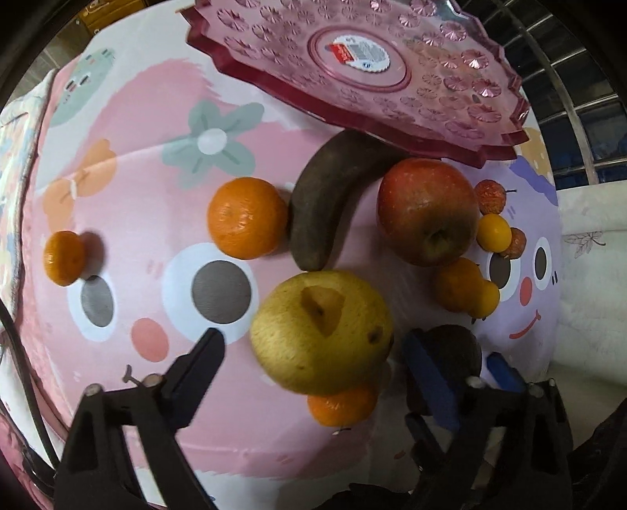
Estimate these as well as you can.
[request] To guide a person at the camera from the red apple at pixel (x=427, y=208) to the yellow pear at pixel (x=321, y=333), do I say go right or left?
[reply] Left
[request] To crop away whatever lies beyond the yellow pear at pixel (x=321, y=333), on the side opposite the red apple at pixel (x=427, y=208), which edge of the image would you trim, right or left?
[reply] Left
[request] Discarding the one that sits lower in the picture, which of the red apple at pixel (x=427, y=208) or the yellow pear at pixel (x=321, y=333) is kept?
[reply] The red apple
